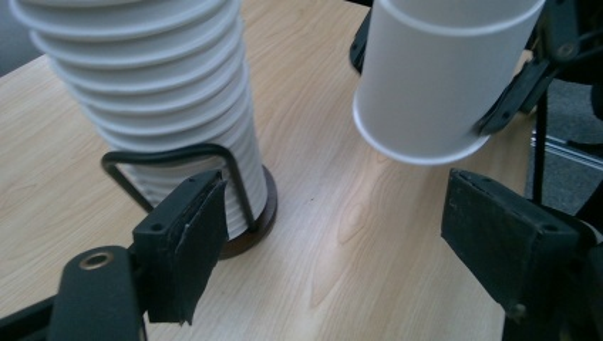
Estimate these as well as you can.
How far into the scene is the surface at (x=86, y=94), counting from the camera?
(a) 33 cm
(b) 13 cm
(c) 21 cm
(d) 8 cm
(b) 13 cm
Estimate the distance from the camera to the surface at (x=519, y=130).
(a) 17 cm
(b) 34 cm
(c) 69 cm
(b) 34 cm
From where this photo was taken, how far away is the surface at (x=359, y=19)?
(a) 85 cm
(b) 26 cm
(c) 47 cm
(c) 47 cm
What distance separates the surface at (x=269, y=49) from the camera?
(a) 42 cm
(b) 30 cm
(a) 42 cm
Relative to the camera, is the surface at (x=320, y=95) nearer than the surface at (x=113, y=174)?
(a) No
(b) Yes
(a) No
What is the depth value of the surface at (x=201, y=77)?
(a) 6 cm
(b) 3 cm
(c) 2 cm
(d) 13 cm
(d) 13 cm
How far are the surface at (x=359, y=19) and the surface at (x=201, y=77) from each other?
(a) 22 cm
(b) 144 cm
(c) 41 cm
(d) 77 cm
(c) 41 cm
